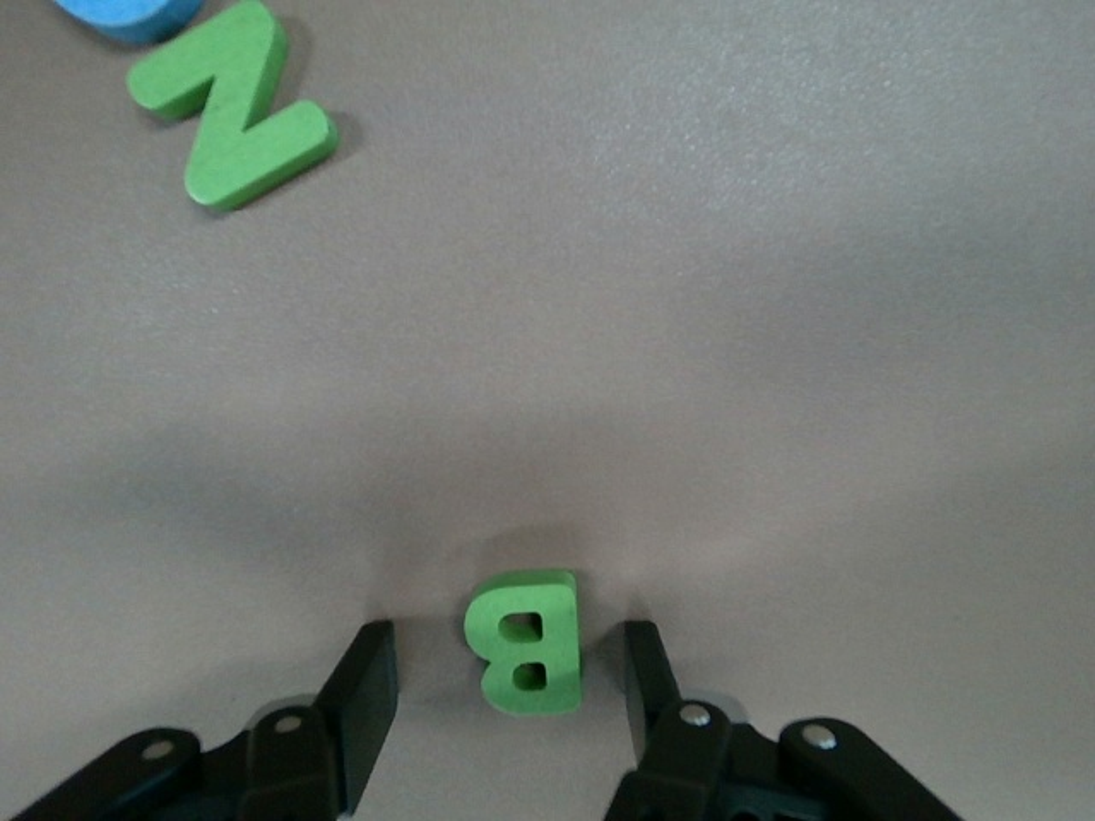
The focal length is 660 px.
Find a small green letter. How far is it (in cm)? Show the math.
Location: (522, 614)
Opposite edges: (517, 571), (527, 713)
Size in the image = sqrt((527 - 517)^2 + (713 - 571)^2) = 142 px
Actual size ≈ 3.2 cm
Distance = focal length * actual size / size in the image = 660 * 3.2 / 142 = 14.9 cm
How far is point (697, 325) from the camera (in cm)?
14.1
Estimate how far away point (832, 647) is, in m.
0.153
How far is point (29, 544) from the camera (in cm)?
15.1
